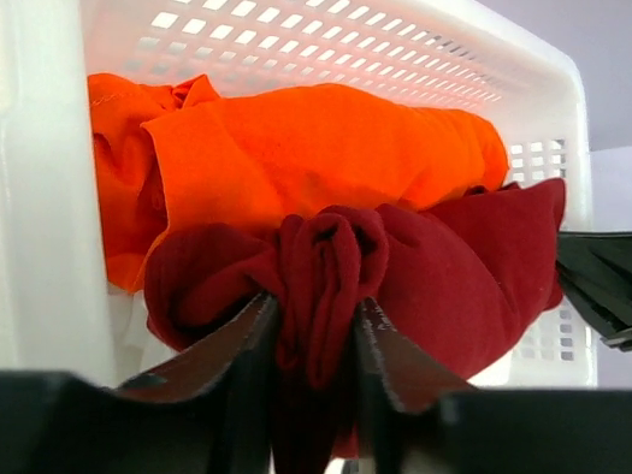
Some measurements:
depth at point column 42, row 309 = 99 millimeters.
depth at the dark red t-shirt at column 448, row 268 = 177 millimeters.
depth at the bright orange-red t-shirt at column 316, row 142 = 179 millimeters.
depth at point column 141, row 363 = 191 millimeters.
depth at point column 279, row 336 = 129 millimeters.
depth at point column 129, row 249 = 152 millimeters.
